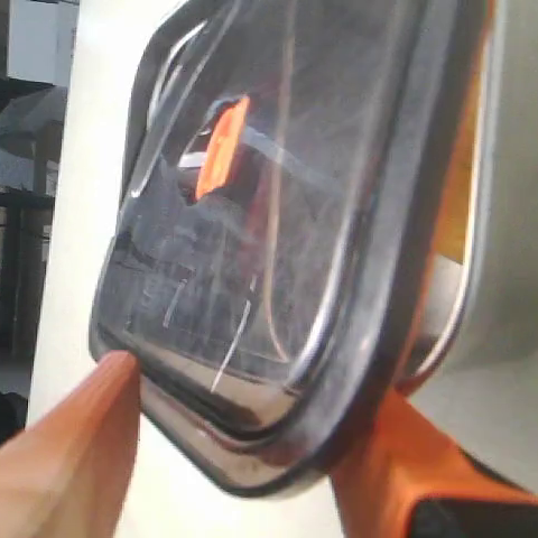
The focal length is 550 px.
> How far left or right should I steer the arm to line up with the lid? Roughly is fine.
Right: 8 millimetres.
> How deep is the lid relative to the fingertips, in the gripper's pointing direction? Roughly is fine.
About 35 millimetres.
